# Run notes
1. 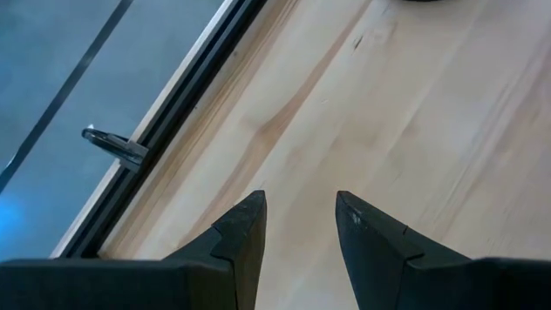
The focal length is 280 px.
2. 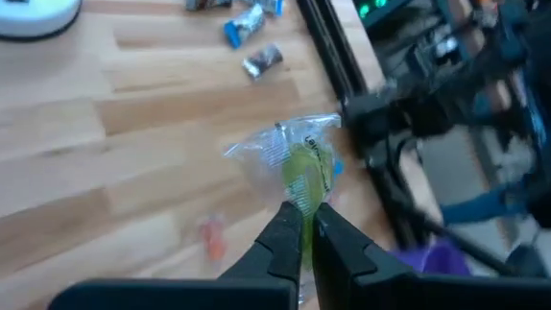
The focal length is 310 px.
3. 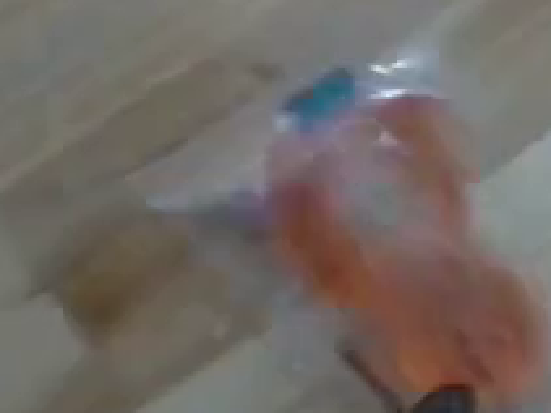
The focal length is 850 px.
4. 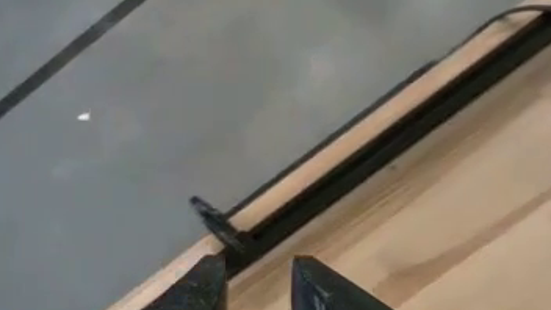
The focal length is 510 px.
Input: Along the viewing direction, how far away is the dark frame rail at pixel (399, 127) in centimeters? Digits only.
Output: 43.4
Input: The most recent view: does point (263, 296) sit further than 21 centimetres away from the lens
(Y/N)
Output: Y
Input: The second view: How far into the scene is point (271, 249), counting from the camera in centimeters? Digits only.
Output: 7.0
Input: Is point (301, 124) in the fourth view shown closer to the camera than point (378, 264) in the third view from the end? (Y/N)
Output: N
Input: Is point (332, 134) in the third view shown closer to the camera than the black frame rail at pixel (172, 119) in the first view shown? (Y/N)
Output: Y
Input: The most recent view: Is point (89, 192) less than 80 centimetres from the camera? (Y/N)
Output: N
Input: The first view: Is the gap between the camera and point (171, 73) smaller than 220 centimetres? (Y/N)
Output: Y
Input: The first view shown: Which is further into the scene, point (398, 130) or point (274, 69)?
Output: point (274, 69)
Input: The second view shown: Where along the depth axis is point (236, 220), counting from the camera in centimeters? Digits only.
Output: 36.3
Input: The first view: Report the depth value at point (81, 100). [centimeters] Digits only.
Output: 146.3
